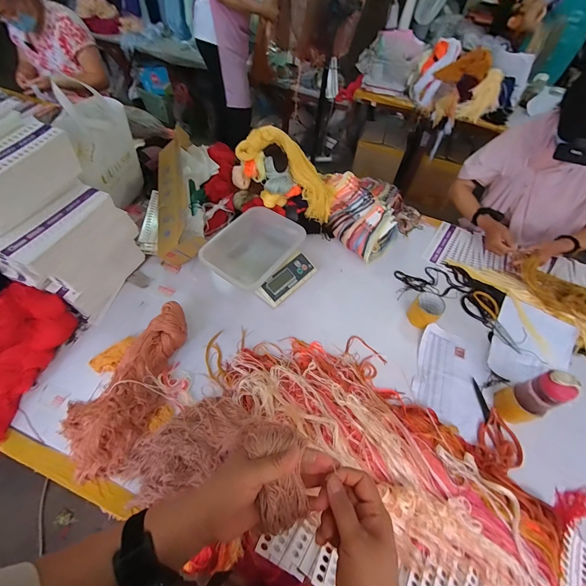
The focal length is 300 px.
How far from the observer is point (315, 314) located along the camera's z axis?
3.009ft

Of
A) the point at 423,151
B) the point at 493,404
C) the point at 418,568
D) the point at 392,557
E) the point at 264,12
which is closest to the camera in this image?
the point at 392,557

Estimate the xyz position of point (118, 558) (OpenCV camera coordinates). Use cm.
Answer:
(-16.6, 25.3, 28.8)

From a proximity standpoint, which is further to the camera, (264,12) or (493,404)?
(264,12)

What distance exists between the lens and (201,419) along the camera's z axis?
667mm

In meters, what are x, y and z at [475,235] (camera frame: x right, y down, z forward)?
(0.702, -0.223, 1.162)

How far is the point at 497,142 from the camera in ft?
3.529

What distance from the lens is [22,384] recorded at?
693 mm

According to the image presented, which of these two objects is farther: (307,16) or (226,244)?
(307,16)

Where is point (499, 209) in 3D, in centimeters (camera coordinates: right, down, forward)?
(76.8, -31.2, 112.5)

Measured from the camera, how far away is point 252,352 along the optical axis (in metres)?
0.805

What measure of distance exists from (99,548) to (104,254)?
72.6 cm

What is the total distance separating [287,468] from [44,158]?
80.8 cm

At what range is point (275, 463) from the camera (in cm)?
32.1

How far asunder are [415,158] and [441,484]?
2.117 meters

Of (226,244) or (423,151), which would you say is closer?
(226,244)

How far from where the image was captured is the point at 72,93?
4.460ft

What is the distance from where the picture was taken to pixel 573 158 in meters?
0.827

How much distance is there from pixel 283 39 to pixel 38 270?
236.1cm

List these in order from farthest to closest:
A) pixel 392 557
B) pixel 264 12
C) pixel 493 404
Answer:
pixel 264 12, pixel 493 404, pixel 392 557

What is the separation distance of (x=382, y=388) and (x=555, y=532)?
1.367 ft

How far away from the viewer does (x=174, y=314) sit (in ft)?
2.586

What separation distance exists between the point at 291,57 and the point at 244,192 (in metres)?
1.687
